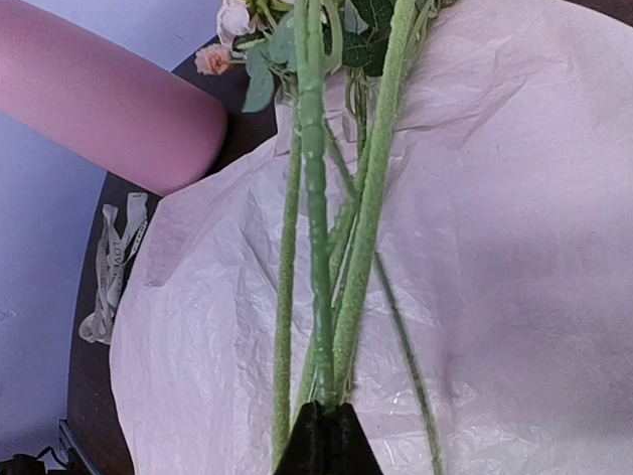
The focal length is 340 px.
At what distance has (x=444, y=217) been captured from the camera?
0.17 metres

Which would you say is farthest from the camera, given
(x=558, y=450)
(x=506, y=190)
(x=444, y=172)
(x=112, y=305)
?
(x=112, y=305)

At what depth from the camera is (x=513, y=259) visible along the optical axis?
0.14 metres

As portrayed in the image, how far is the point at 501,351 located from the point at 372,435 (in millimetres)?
79

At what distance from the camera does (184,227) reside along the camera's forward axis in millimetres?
292

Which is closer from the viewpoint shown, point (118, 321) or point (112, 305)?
point (118, 321)

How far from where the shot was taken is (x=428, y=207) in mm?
171

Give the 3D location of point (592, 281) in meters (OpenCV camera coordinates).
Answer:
(0.123, 0.020, 0.117)

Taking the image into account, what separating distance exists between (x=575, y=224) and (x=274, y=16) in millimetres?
269

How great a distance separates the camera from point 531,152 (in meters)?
0.15

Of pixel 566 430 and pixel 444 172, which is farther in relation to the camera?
pixel 444 172

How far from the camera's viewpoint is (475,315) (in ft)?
0.48

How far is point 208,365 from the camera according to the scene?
8.64 inches

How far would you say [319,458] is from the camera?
6.5cm

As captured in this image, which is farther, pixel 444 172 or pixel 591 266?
pixel 444 172

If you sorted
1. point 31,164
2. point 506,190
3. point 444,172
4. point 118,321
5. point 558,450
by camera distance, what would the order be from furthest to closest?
point 31,164, point 118,321, point 444,172, point 506,190, point 558,450

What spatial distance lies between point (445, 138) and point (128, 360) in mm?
331

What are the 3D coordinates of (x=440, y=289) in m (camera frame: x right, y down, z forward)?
(0.061, 0.026, 0.159)

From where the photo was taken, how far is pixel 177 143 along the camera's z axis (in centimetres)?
28.4

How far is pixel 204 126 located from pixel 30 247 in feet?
1.79

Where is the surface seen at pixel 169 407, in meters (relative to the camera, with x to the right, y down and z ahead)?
(-0.124, 0.142, 0.245)

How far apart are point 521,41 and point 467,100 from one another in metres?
0.06

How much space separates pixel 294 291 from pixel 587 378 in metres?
0.16
